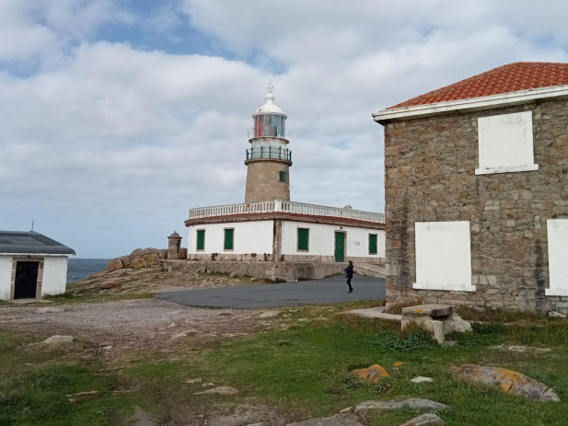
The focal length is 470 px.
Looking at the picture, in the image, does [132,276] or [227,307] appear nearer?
[227,307]

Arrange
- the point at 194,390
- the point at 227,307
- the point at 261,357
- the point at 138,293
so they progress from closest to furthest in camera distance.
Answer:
1. the point at 194,390
2. the point at 261,357
3. the point at 227,307
4. the point at 138,293

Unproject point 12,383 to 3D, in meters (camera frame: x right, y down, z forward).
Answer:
(-3.49, 2.19, 6.06)

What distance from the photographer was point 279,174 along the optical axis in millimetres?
31118

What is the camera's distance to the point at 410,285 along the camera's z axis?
1149 centimetres

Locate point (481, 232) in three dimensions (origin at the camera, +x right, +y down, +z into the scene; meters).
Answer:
(4.54, 0.44, 10.62)

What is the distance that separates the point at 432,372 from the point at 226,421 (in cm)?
280

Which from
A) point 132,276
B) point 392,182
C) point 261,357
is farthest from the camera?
point 132,276

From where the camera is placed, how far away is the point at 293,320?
37.7 ft

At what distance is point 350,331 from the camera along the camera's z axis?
9.71m

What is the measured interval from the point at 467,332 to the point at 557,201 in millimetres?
3551

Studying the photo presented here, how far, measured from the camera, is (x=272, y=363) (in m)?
7.34

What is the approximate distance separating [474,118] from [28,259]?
60.3 ft

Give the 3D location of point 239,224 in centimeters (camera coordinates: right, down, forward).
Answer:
(-263, 66, 2781)

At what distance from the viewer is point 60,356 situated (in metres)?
8.38

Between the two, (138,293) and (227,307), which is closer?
(227,307)

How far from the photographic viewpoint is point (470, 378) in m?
5.58

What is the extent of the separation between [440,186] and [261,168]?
67.3 feet

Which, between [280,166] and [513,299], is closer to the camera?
[513,299]

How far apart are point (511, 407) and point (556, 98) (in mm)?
7807

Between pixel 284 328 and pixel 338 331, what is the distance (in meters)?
1.36

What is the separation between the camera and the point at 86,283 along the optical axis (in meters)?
26.8

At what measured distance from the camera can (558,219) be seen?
9831 mm
